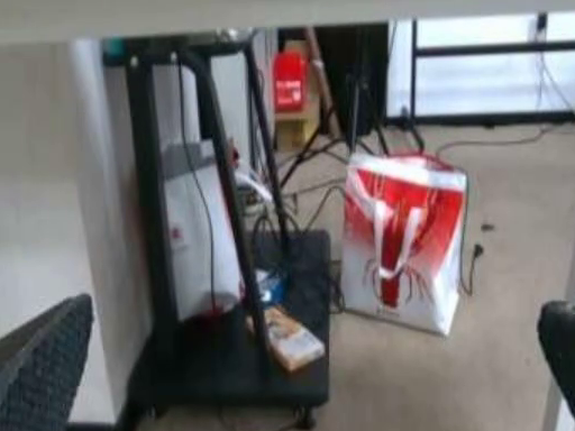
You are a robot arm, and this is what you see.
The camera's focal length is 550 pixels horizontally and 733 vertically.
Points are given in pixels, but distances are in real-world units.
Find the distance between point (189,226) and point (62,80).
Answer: 35.1 centimetres
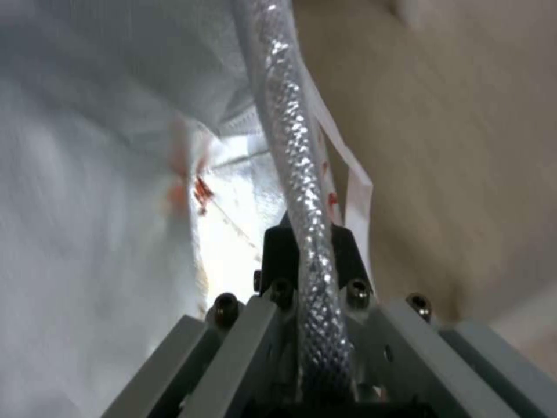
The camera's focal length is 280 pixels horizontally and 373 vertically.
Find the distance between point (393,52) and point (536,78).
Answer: 24.5 centimetres
